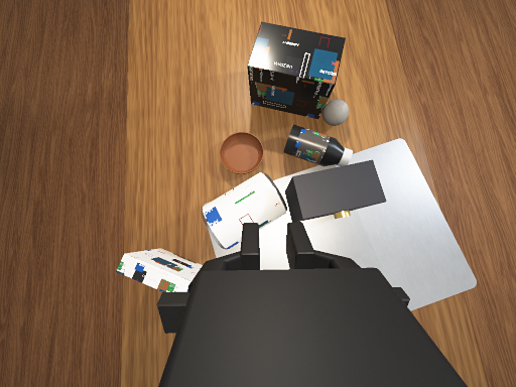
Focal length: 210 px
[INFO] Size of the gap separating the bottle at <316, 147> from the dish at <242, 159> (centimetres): 3.3 cm
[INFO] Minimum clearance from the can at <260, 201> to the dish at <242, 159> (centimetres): 1.8 cm
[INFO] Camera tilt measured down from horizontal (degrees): 79°
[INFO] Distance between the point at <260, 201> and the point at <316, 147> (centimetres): 12.6 cm
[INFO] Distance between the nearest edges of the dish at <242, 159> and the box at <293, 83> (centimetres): 6.5 cm
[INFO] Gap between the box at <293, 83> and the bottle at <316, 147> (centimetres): 3.8 cm
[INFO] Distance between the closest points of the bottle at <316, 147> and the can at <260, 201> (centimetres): 5.4 cm
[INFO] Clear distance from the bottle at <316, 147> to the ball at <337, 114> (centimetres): 2.9 cm
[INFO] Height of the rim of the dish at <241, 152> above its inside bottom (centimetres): 1.6 cm
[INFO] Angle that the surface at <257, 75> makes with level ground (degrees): 90°
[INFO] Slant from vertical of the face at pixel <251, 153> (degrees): 89°
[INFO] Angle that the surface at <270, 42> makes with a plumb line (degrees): 90°
